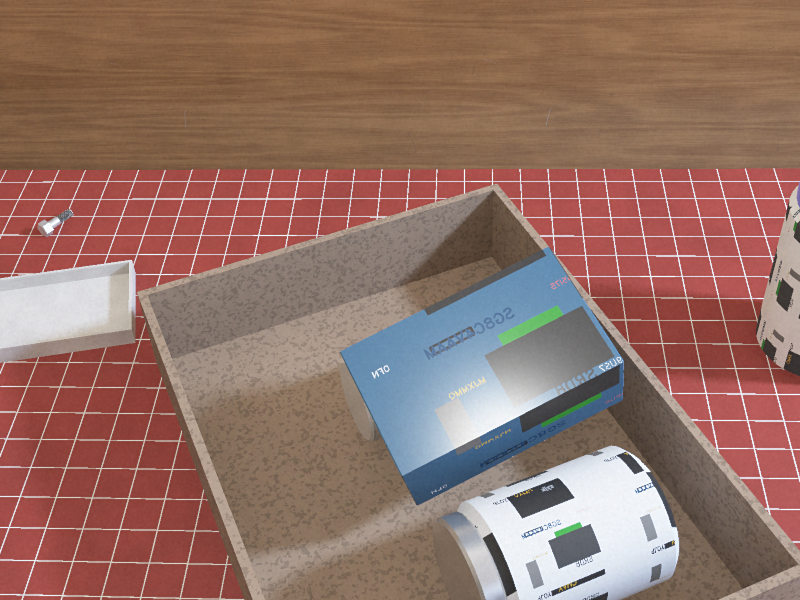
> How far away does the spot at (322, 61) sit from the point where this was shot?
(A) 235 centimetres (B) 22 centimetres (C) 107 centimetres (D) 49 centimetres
(C)
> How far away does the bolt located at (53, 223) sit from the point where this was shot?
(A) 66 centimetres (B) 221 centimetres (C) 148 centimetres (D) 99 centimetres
(D)
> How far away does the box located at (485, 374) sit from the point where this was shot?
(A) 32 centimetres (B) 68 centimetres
(B)
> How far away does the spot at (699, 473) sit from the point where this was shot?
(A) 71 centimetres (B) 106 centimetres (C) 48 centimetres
(A)
